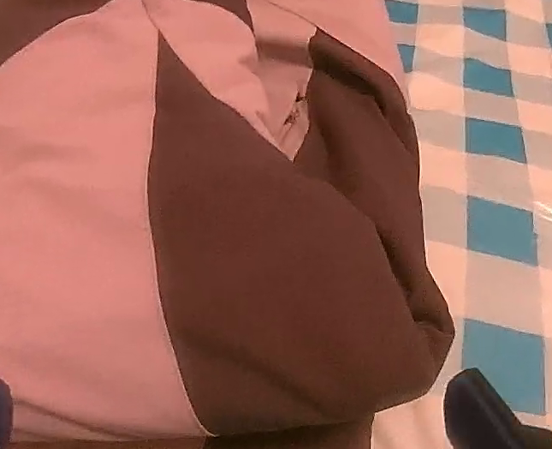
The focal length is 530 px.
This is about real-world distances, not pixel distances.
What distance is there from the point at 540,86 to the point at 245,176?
43.6 centimetres

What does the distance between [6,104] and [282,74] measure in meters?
0.148

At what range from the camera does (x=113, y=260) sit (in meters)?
0.167

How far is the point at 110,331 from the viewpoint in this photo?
157 mm

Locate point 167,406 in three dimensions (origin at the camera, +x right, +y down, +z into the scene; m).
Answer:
(-0.033, 0.056, 0.154)

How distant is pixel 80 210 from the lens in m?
0.176

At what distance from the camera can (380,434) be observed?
243 mm

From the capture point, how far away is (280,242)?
165mm

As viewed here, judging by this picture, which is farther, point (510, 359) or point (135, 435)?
point (510, 359)

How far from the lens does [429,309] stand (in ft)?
0.551

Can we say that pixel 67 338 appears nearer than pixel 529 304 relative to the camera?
Yes

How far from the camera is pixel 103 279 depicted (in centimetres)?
16.4

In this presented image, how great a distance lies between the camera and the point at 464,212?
35.1cm

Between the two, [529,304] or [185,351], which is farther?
[529,304]

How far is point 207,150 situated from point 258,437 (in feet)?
0.366

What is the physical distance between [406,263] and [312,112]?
4.62 inches

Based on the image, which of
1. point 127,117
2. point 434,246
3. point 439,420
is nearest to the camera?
point 127,117

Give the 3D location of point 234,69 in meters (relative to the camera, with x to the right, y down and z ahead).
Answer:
(-0.017, -0.066, 0.219)

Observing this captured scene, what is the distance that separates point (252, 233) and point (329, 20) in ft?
0.644

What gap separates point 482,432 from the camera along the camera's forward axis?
0.296 feet

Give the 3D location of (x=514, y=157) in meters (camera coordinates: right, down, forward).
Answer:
(0.196, -0.055, 0.398)

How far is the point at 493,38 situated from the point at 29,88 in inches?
19.85

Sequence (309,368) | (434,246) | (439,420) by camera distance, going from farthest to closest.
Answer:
(434,246) > (439,420) > (309,368)
